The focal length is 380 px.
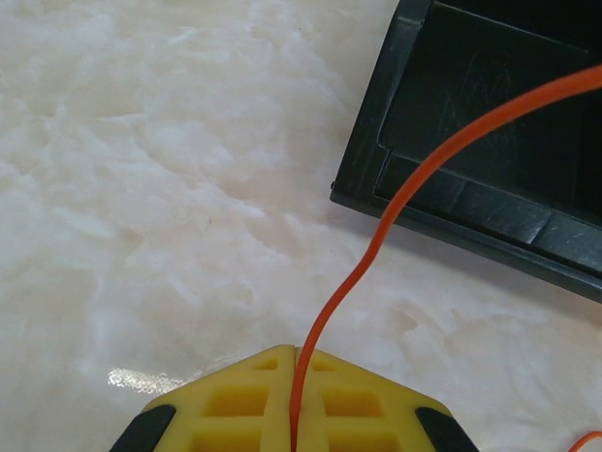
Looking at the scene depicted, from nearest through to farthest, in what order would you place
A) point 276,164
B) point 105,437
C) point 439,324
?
point 105,437
point 439,324
point 276,164

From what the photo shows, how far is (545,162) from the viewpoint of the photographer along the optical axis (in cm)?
19.3

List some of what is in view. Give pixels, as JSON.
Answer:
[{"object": "black bin", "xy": [492, 137]}]

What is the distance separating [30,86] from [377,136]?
18.2 centimetres

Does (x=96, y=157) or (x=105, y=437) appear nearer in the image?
(x=105, y=437)

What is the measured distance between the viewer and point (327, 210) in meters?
0.18

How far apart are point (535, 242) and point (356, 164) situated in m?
0.07

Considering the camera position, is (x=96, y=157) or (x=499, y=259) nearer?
(x=499, y=259)

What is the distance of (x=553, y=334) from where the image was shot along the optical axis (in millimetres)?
161

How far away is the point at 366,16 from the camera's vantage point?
23.2 cm

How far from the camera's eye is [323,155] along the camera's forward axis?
0.618ft

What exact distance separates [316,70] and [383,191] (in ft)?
0.34

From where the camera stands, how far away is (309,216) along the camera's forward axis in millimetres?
175

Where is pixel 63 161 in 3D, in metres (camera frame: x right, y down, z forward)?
(-0.112, -0.030, 0.176)

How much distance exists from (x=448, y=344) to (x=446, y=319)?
0.034 feet

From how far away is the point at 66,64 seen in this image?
20.0 centimetres

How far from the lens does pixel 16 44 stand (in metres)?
0.20

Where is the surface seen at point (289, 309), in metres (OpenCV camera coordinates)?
(-0.005, 0.034, 0.157)
